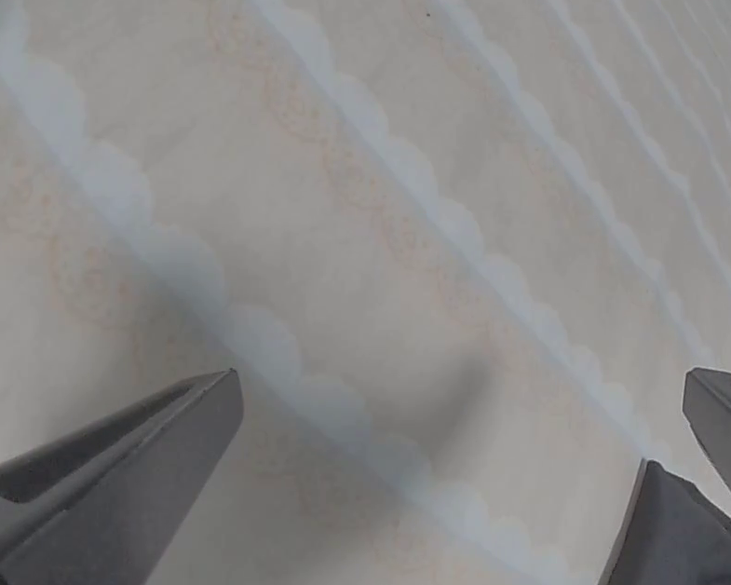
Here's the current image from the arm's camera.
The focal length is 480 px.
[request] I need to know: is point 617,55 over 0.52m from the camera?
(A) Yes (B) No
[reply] B
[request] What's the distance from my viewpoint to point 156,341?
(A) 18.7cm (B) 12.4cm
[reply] B
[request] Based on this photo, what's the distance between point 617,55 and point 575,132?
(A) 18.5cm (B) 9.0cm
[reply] B
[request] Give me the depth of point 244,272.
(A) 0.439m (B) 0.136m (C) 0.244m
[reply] B
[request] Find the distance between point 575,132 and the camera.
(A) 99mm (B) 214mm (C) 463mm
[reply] B
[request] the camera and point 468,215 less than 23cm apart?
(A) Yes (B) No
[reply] A
